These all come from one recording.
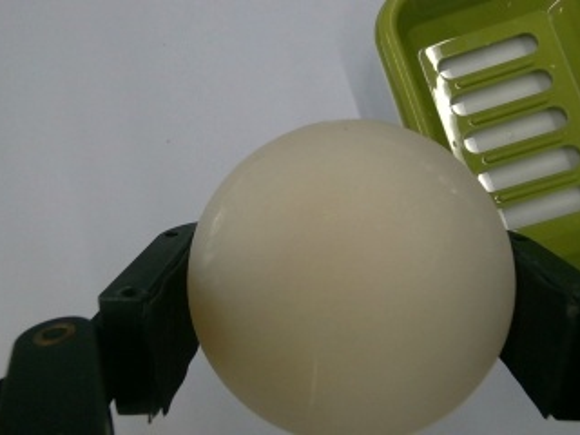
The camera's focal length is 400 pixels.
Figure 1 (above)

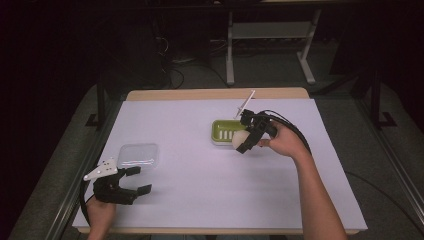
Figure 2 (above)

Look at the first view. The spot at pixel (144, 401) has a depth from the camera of 6.9cm.
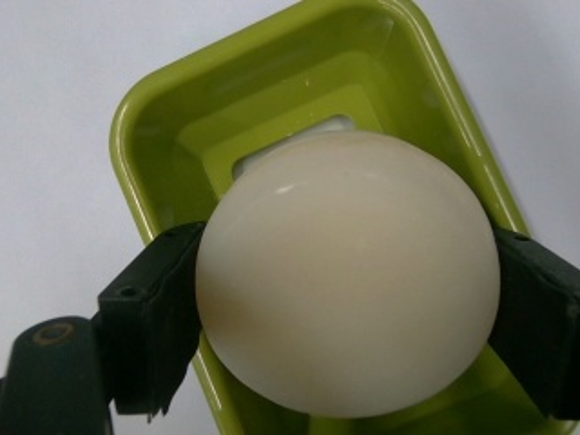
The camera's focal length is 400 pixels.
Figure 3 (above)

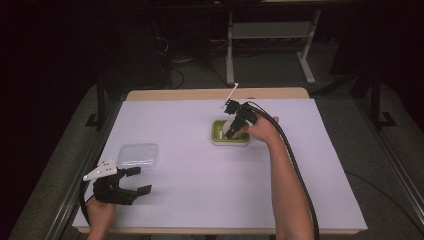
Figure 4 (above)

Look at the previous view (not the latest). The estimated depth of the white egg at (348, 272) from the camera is 6.7cm.
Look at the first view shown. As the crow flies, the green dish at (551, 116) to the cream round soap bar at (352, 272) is 14.6cm.
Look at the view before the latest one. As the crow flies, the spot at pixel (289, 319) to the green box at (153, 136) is 7.2cm.
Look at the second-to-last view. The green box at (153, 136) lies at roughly 11.4cm from the camera.
